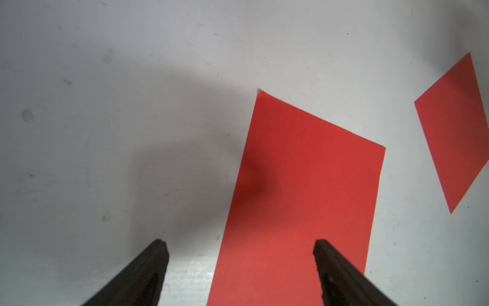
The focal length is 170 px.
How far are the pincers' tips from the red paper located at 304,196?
6.9 cm, roughly.
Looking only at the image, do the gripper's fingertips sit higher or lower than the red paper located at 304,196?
In the image, the gripper's fingertips appear lower than the red paper located at 304,196.
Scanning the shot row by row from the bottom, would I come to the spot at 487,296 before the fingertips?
Yes.
